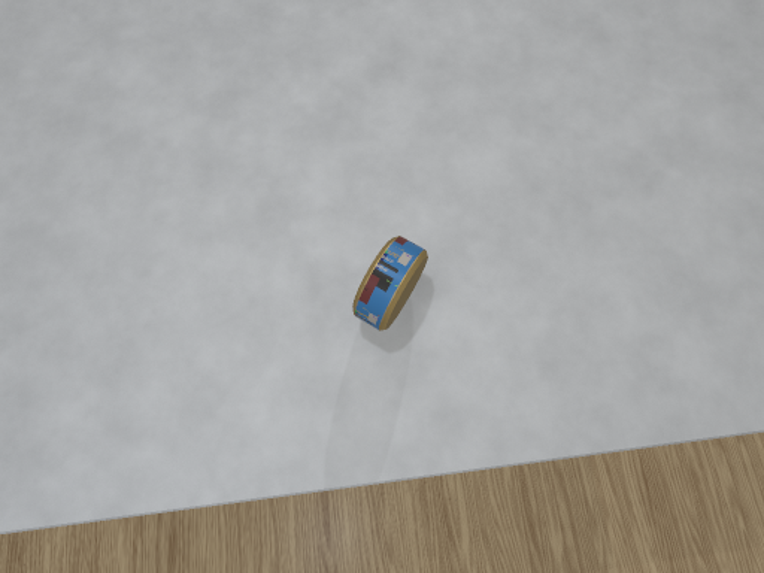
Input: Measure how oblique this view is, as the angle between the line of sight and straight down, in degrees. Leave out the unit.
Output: 18
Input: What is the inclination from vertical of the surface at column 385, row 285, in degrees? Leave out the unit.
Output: 69
